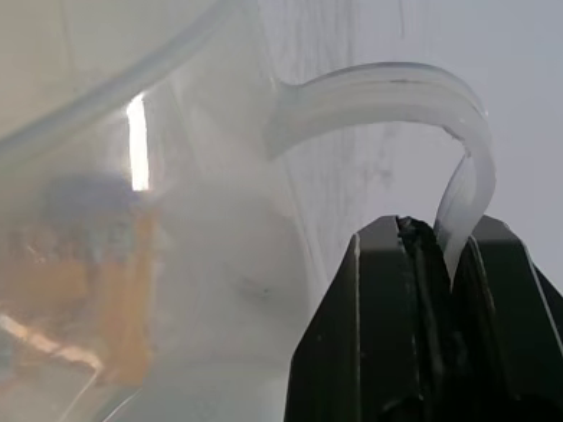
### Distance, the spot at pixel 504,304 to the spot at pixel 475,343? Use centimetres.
0.6 cm.

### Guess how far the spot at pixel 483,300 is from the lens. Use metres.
0.063 m.

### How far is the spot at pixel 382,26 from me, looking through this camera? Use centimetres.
52.9 cm.

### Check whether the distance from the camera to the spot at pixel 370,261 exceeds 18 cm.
No.

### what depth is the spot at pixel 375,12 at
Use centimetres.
52.6 cm.

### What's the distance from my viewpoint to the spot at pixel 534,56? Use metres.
0.491 m.

